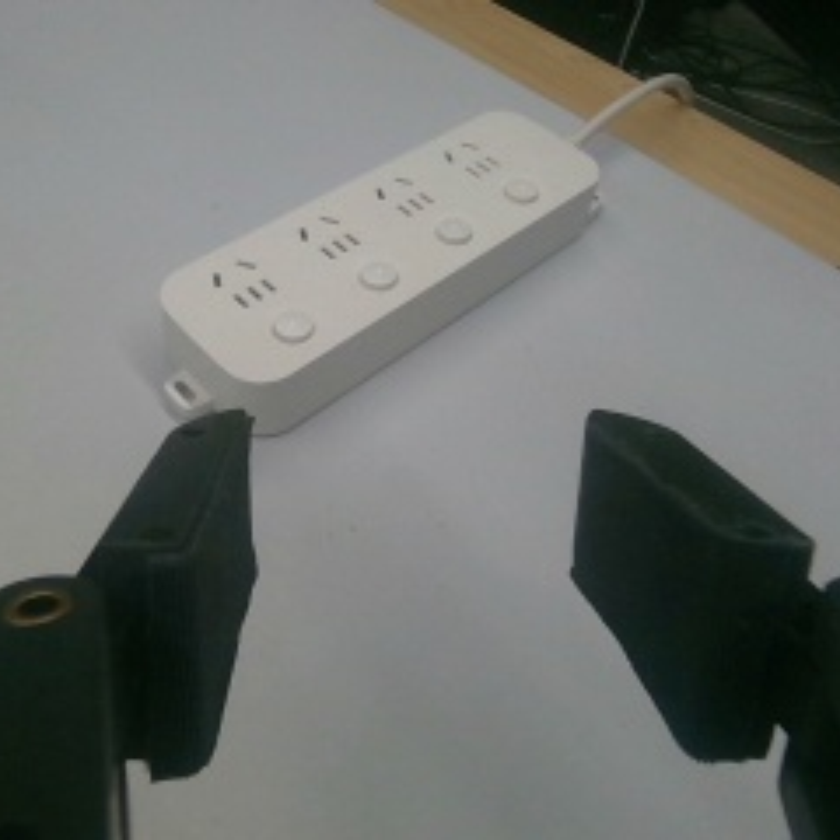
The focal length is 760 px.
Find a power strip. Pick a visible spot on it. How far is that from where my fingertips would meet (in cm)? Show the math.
Where the fingertips would meet: at (391, 464), depth ~ 11.2 cm
Power strip: at (299, 306), depth ~ 28.0 cm
Ahead = object depth - fingertip depth = 28.0 - 11.2 = 16.8 cm
Right of the fingertips ~ -2.1 cm
Down from the fingertips ~ -4.8 cm
Total distance = sqrt(ahead**2 + right**2 + down**2) = sqrt(16.8**2 + (-2.1)**2 + (-4.8)**2) = 17.6 cm
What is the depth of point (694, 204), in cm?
38.4
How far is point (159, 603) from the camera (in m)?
0.07
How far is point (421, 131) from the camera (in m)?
0.40
